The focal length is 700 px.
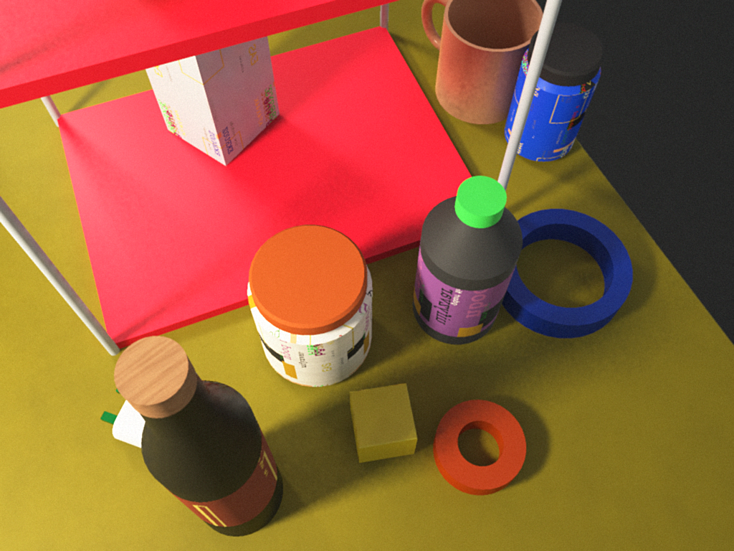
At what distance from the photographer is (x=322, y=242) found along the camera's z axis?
0.465 meters

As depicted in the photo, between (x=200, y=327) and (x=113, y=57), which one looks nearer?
(x=113, y=57)

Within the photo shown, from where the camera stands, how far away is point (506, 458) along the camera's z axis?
1.580ft

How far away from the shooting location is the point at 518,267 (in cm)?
57.6

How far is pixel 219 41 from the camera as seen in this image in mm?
335

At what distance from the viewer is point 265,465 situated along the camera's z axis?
15.99 inches

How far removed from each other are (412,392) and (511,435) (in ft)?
0.259

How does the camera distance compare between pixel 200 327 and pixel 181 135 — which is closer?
pixel 200 327

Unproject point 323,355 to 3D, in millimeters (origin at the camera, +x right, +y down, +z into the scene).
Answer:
(-29, 53, 470)

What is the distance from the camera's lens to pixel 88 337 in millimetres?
545

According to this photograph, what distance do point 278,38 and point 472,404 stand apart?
419 millimetres

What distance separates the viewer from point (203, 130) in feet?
1.919

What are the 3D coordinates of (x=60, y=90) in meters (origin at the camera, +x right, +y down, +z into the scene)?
(-0.141, -0.085, 0.324)

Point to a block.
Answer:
(383, 422)

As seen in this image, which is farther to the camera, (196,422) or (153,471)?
(153,471)

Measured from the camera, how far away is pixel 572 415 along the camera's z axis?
0.516 m

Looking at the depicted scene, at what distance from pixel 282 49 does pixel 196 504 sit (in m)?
0.469

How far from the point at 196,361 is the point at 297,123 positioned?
9.32 inches
